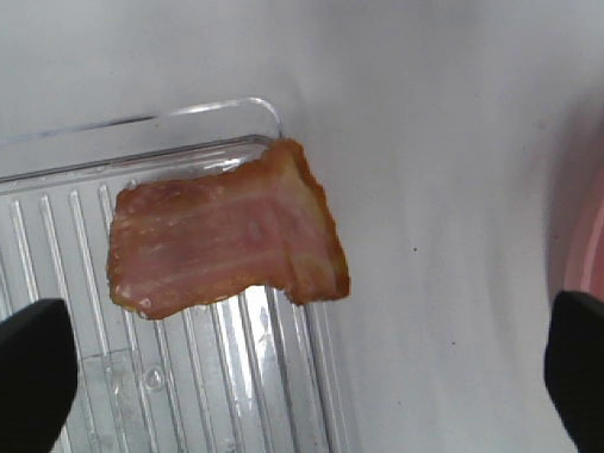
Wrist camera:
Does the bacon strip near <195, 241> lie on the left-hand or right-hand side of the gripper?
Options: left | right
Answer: left
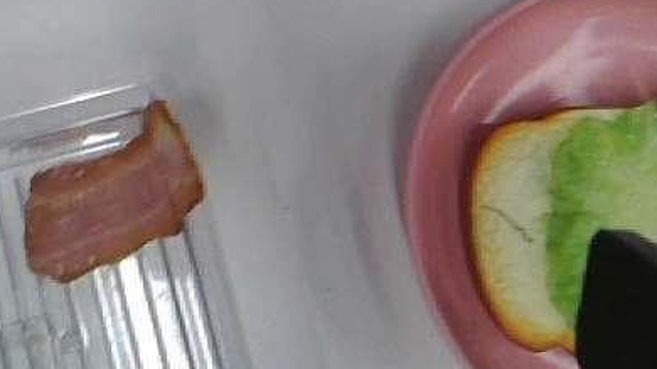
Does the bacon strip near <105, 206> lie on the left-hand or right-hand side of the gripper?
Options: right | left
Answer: left
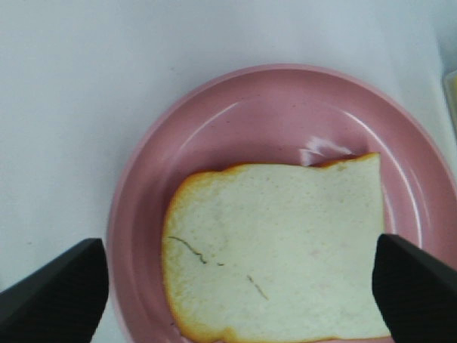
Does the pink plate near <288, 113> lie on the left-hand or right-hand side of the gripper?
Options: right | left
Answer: right
